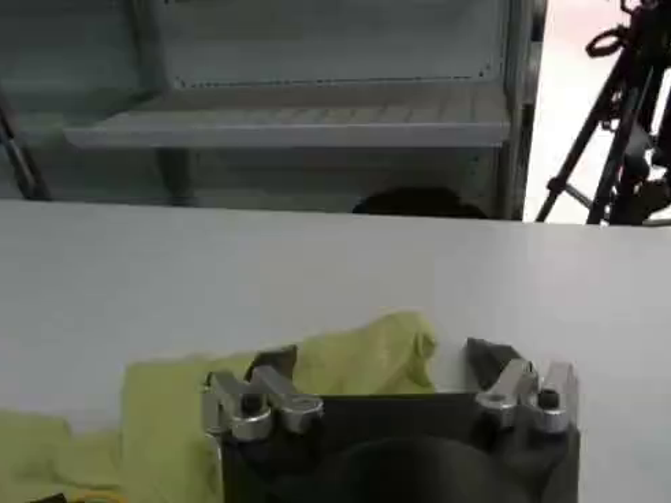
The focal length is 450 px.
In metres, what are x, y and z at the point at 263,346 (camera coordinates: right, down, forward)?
(-0.037, 0.050, 0.239)

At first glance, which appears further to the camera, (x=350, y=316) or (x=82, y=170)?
(x=82, y=170)

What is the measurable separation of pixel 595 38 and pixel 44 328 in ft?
3.534

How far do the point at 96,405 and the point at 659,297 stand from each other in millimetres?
294

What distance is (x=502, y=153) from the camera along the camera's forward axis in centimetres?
104.8

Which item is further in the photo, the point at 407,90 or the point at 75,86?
the point at 75,86

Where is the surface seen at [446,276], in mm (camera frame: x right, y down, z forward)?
(68, 15, 272)

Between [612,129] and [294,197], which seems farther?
[294,197]

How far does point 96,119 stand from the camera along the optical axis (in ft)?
3.587

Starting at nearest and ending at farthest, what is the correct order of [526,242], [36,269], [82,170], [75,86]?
[526,242]
[36,269]
[75,86]
[82,170]

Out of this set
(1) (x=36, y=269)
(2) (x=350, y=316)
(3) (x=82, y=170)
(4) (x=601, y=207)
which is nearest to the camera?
(2) (x=350, y=316)

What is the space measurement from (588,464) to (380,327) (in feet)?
0.353

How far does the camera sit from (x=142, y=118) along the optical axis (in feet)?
3.430

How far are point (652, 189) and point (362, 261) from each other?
2.480 ft

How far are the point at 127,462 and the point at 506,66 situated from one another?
1065 millimetres

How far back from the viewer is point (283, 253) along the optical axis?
0.320 meters

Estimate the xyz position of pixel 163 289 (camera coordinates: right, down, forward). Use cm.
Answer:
(-10.8, 2.4, 29.6)

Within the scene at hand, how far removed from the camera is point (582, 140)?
3.174 ft

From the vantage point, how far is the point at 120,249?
0.351m

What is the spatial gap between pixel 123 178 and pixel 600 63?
1233 mm

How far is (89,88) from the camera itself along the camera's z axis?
43.97 inches

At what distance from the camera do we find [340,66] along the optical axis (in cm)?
112.1

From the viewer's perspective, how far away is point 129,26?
3.877 ft
